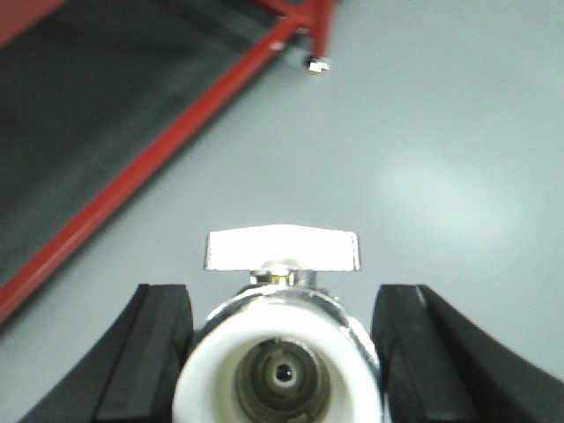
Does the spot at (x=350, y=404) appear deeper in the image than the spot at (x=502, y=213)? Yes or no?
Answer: No.
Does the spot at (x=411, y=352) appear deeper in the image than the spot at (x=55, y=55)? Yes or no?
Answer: No.
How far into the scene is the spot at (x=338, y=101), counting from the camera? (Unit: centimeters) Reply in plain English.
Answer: 146 cm, roughly.
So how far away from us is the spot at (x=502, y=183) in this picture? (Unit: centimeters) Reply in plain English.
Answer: Roughly 130 cm from the viewpoint.
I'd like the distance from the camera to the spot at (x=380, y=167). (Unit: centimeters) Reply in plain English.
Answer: 134 cm or so.
